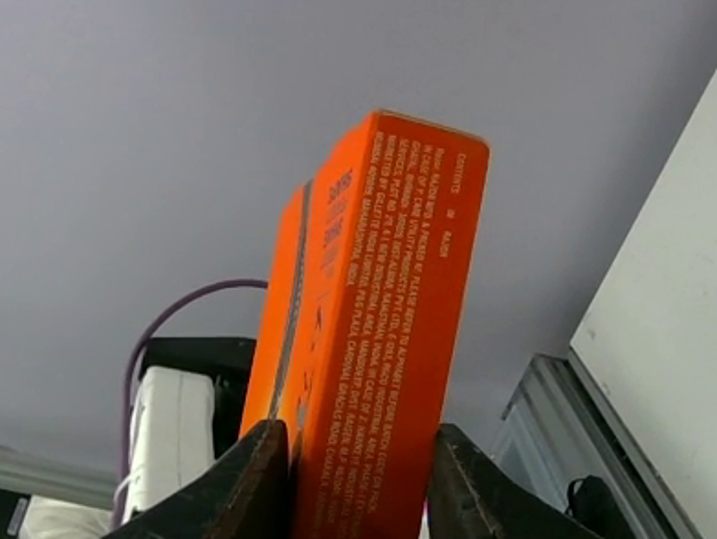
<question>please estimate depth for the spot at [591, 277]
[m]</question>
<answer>About 0.757 m.</answer>
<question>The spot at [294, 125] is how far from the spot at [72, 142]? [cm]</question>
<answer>Close to 20.0 cm.</answer>
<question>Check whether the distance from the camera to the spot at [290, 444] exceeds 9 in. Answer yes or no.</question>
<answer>No.</answer>
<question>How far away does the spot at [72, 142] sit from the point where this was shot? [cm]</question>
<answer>Looks like 65.7 cm.</answer>
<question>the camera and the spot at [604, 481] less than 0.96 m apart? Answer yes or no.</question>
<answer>Yes.</answer>
